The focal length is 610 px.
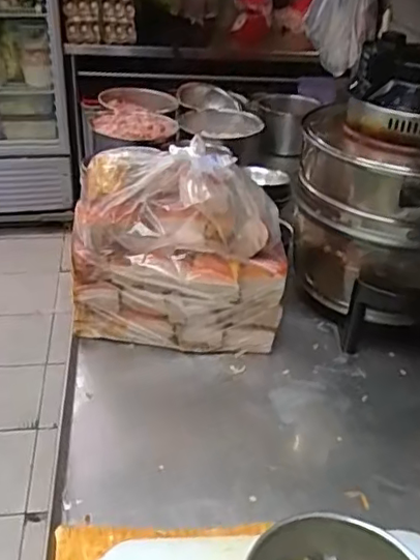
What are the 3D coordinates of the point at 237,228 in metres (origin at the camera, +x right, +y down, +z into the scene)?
(0.038, -0.072, 0.847)

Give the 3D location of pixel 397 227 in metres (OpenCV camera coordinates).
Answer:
(0.268, -0.075, 0.868)

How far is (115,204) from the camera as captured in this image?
0.824 meters

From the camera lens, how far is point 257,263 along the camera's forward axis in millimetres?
841

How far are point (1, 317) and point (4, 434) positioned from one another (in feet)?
2.047

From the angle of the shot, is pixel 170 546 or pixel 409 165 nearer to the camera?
pixel 170 546

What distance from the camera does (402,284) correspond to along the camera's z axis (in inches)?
35.56

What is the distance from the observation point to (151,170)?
2.808ft

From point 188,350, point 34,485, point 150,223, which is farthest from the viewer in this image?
point 34,485

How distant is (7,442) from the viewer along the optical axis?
190.3 cm

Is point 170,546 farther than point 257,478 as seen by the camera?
No

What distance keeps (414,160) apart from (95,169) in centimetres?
43.6

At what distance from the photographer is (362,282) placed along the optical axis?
901mm

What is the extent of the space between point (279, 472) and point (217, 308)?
0.802 ft

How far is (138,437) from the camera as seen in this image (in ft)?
2.610

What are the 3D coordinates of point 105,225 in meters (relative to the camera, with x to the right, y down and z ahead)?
(-0.140, -0.073, 0.815)

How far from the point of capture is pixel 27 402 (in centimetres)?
203.9

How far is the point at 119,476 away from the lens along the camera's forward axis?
2.417 feet

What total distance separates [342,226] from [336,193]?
0.074 m

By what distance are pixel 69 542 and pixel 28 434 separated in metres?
1.377

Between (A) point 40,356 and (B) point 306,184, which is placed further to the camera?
(A) point 40,356

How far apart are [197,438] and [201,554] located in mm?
189

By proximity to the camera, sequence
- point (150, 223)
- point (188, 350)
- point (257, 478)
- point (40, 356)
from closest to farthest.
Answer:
point (257, 478) < point (150, 223) < point (188, 350) < point (40, 356)
